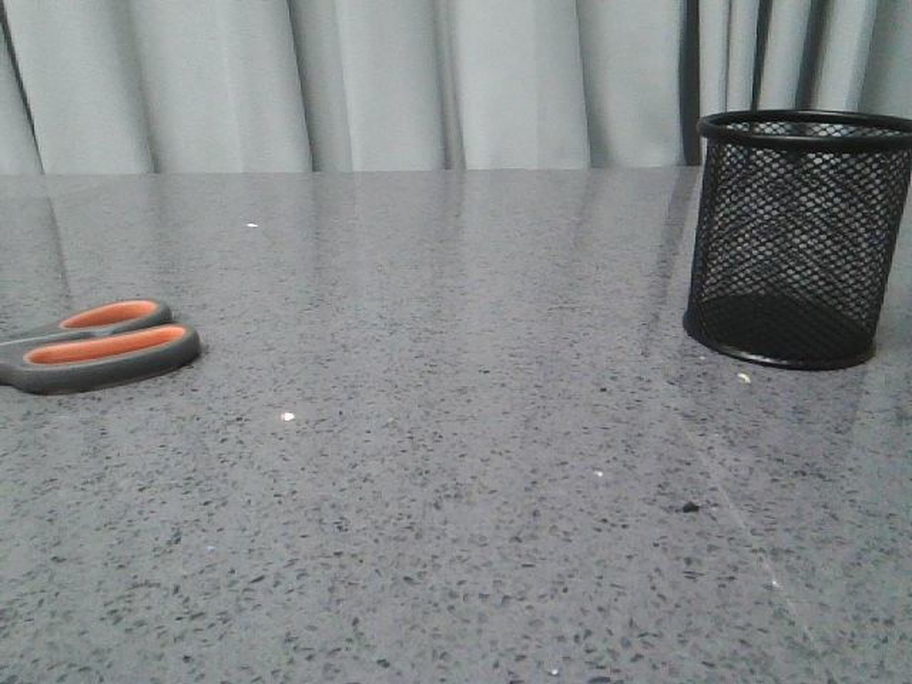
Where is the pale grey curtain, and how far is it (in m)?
(237, 84), 0.671 m
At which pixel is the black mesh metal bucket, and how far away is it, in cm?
(791, 252), 28.1 cm
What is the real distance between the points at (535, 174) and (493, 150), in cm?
4.8
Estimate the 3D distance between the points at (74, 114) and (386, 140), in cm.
30.3
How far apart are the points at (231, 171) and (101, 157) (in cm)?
12.3
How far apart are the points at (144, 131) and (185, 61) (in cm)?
8.3
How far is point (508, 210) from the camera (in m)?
0.723
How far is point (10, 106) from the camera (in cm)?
67.1
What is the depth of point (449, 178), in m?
0.765
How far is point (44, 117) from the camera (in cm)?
68.1
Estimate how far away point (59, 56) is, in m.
0.657
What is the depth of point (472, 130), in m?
0.702
